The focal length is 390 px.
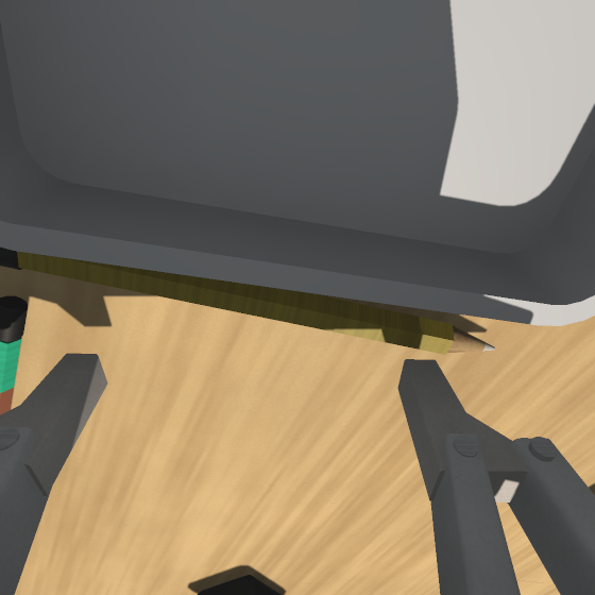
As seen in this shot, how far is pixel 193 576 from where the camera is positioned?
0.645 ft

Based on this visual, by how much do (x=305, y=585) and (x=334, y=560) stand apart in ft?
0.10

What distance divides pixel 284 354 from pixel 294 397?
0.063 ft

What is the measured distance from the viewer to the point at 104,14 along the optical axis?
73 millimetres

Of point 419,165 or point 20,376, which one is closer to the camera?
point 419,165

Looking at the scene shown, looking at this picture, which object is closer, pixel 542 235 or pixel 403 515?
pixel 542 235

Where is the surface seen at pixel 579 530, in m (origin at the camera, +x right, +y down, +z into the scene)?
(0.046, 0.038, 0.064)

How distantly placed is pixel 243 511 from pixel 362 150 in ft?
0.50

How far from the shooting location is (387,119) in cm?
8.3

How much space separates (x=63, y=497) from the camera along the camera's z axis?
0.519 ft

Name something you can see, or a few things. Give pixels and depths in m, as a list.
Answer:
- pencil [262, 303]: 0.100 m

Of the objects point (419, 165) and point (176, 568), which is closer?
point (419, 165)

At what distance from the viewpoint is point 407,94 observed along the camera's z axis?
0.08 meters

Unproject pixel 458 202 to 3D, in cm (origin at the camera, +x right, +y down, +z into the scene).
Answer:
(3.8, -2.3, 9.4)

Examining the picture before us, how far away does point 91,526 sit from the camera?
17.0 cm

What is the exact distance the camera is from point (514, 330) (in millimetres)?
119

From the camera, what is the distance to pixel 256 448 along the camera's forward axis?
14.5cm

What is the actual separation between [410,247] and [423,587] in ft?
0.68
